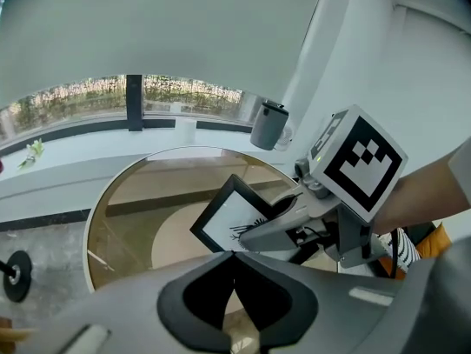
1. Checking: how far is the grey bin @ (x=268, y=123) from my camera right now?
1. 50 cm
2. 75 cm
3. 112 cm
2
2. Tell me if the grey bin @ (x=268, y=123) would slide into a 33 cm opening without touching the sides.
1. No
2. Yes
2
